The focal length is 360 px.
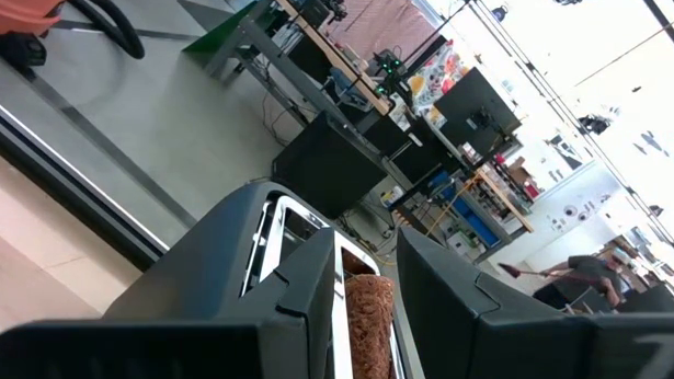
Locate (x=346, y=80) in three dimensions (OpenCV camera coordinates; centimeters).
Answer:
(6.4, -70.8, 231.1)

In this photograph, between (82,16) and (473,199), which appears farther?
(473,199)

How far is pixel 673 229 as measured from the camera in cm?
374.3

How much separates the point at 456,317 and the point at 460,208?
412.9 cm

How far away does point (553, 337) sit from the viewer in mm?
40

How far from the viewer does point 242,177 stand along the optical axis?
217.2cm

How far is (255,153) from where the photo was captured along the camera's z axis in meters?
2.502

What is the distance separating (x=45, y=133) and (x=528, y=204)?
4130mm

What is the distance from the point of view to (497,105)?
8.807ft

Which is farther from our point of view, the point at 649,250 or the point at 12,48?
the point at 649,250

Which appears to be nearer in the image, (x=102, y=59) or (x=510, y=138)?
(x=102, y=59)

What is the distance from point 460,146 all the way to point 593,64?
1.683 meters

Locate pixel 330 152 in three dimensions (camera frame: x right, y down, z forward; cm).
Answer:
(-4.0, -22.7, 220.7)

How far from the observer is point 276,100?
3426 millimetres

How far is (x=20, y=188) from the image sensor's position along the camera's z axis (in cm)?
28.6

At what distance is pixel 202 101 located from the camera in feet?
8.008

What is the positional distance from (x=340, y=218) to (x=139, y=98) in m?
1.505

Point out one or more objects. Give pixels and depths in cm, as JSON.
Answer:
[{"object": "toast slice", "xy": [365, 318], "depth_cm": 19.9}]
